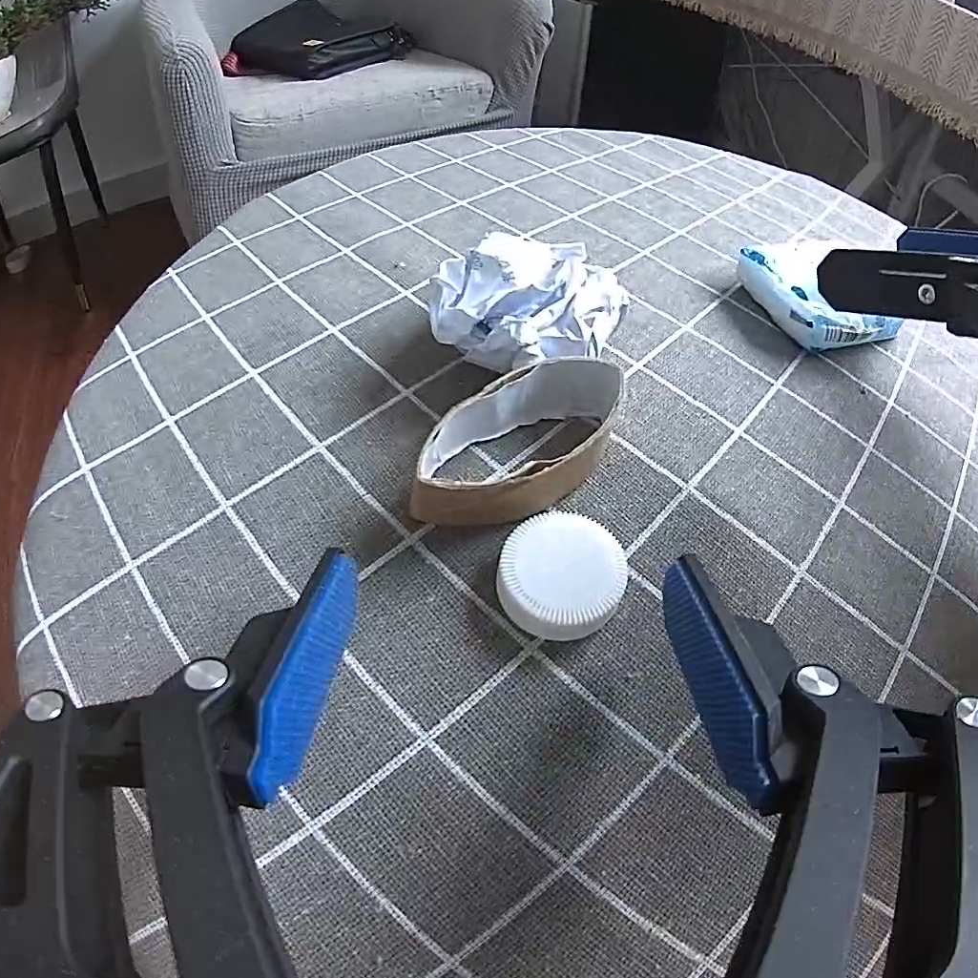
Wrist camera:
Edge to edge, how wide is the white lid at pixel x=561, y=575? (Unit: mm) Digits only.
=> 31
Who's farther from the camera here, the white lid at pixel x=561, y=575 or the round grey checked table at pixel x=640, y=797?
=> white lid
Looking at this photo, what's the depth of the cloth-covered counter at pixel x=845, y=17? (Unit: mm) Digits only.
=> 663
